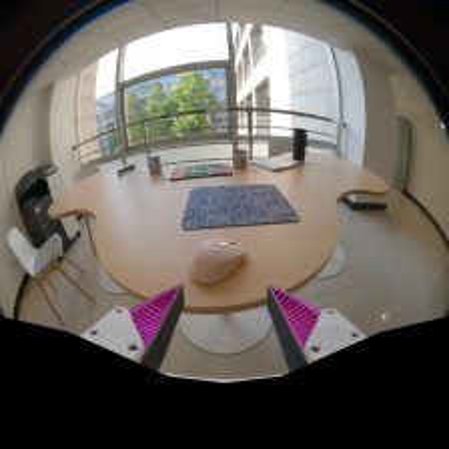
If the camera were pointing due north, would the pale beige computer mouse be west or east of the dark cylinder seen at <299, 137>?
west
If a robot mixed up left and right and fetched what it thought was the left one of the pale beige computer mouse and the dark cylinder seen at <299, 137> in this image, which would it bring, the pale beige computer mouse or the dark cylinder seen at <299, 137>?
the dark cylinder
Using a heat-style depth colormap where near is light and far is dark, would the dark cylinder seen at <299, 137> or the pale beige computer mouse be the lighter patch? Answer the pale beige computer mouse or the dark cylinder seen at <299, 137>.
the pale beige computer mouse
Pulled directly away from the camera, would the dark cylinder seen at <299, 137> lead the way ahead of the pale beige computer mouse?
yes
